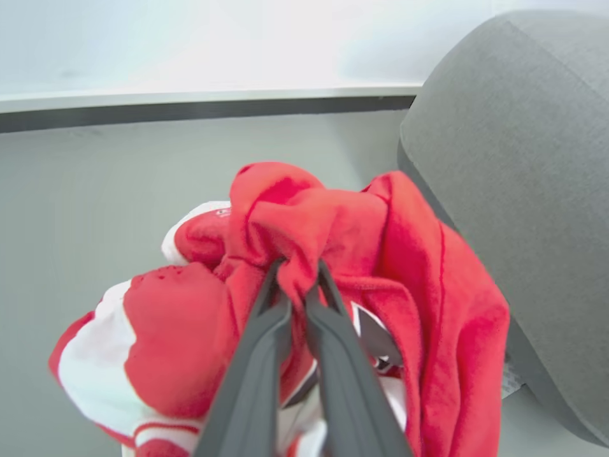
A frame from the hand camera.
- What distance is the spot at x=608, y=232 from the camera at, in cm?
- 31.0 cm
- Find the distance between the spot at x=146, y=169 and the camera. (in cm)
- 54.4 cm
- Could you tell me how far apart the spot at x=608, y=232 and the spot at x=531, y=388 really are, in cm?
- 25.8 cm
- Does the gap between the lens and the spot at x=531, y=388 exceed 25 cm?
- Yes
